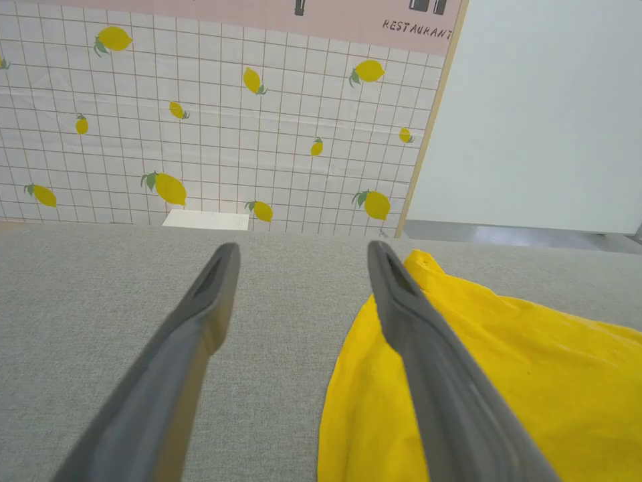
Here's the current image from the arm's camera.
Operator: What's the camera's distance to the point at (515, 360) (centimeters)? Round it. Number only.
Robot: 25
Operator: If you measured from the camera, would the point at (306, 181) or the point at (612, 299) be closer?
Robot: point at (612, 299)
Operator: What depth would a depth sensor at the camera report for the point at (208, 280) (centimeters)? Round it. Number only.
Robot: 9
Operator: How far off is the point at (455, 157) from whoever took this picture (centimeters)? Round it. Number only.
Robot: 112
